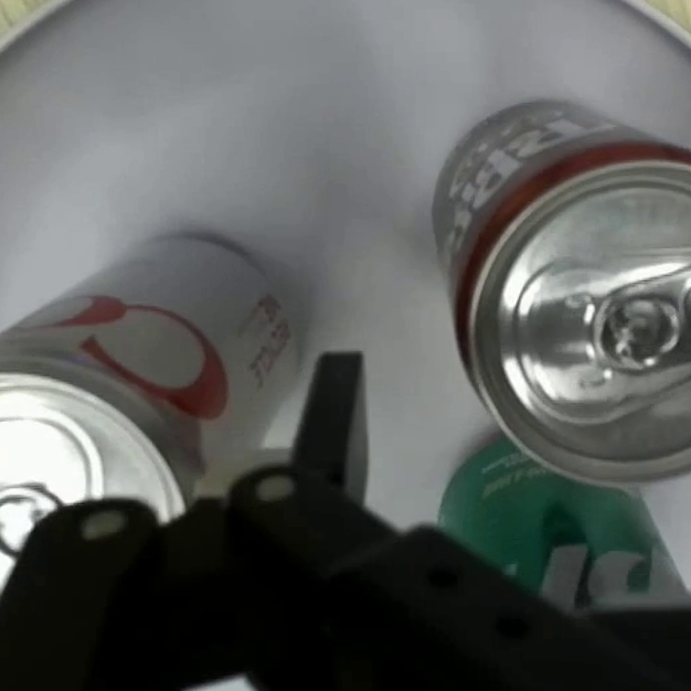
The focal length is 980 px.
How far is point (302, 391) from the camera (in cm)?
26.6
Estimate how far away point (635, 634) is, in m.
0.094
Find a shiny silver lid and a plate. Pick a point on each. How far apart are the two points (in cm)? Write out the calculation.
Shiny silver lid: pixel (640, 284), depth: about 16.3 cm
Plate: pixel (238, 95), depth: about 24.5 cm
Offset across the image: about 9.7 cm
Depth offset = 24.5 - 16.3 = 8.2 cm
Distance = sqrt(offset across the image^2 + depth offset^2) = sqrt(9.7^2 + 8.2^2) = 12.7 cm
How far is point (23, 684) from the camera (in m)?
0.086
